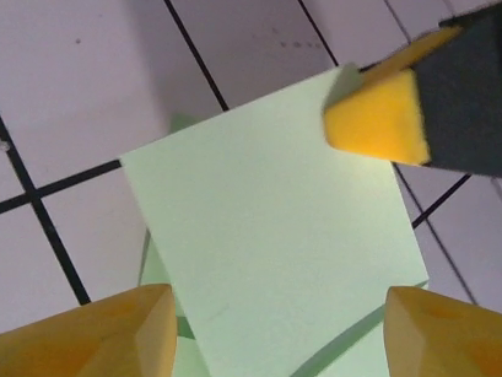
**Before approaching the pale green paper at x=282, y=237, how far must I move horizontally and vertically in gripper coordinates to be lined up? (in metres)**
0.002 metres right; 0.038 metres down

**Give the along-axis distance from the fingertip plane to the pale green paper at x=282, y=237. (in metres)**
~0.070 metres

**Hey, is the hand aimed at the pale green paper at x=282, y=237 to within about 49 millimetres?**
yes

